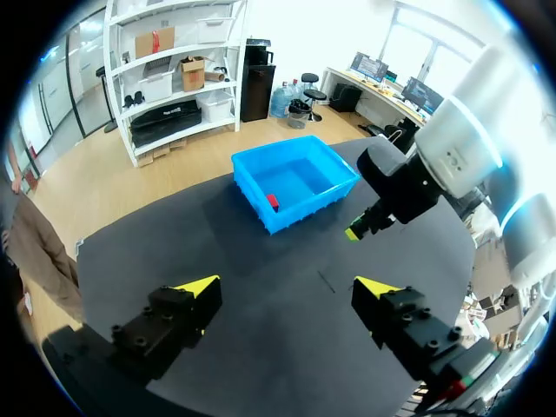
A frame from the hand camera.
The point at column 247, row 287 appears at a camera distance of 27 cm.
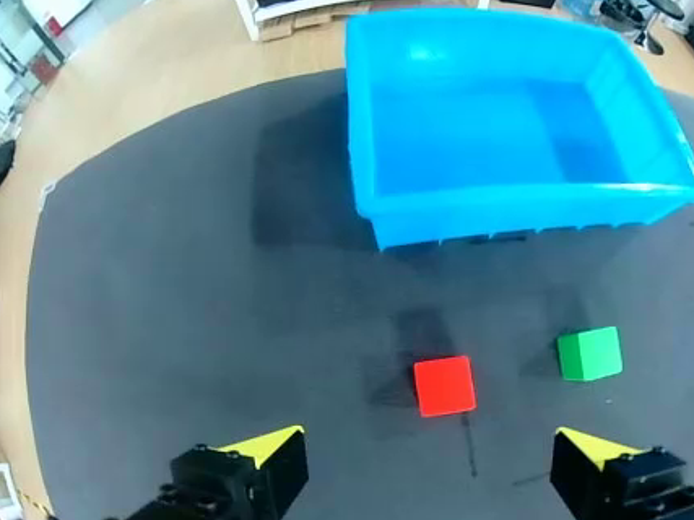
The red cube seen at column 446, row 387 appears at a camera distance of 16 cm.
